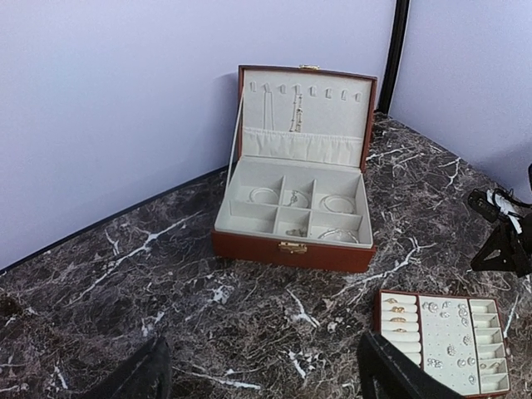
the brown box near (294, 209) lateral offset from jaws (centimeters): right 5.2
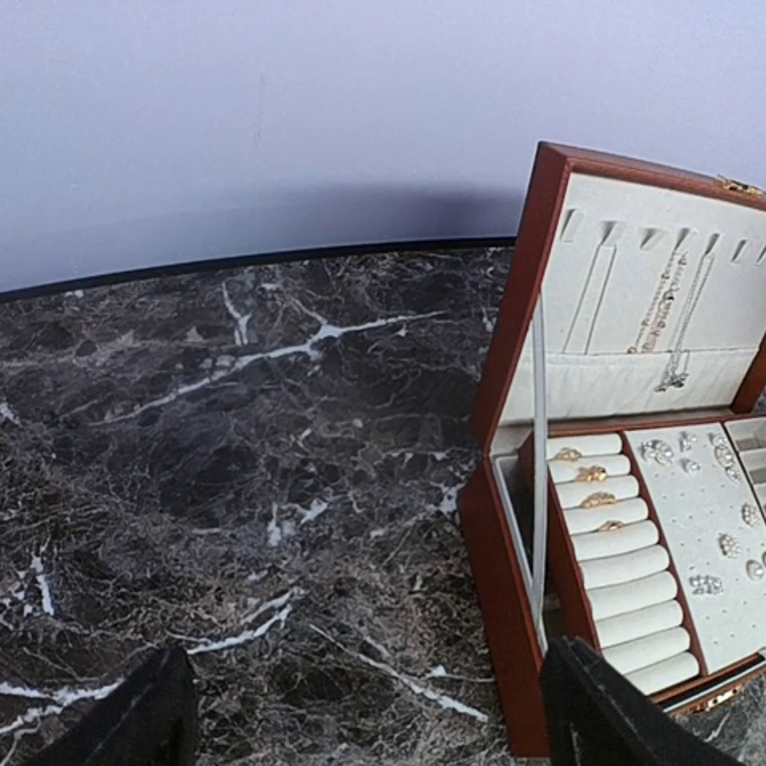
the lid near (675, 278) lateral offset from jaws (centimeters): right 17.7
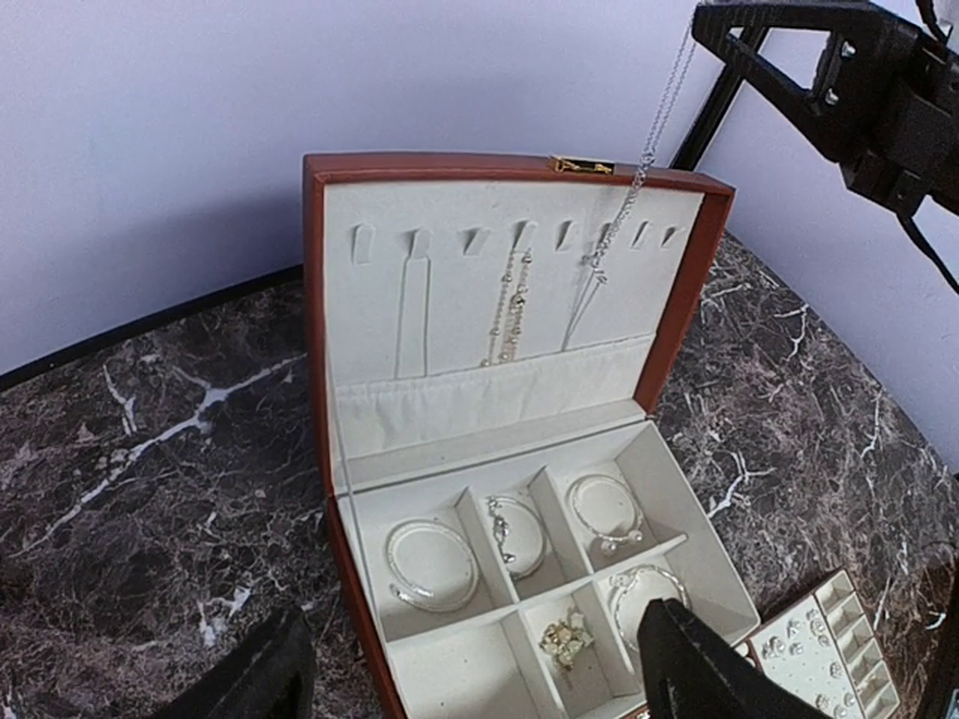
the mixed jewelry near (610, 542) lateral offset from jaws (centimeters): right 9.7
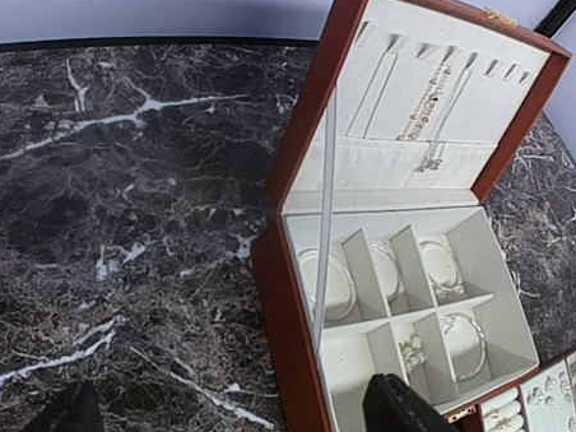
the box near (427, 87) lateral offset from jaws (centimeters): right 14.0
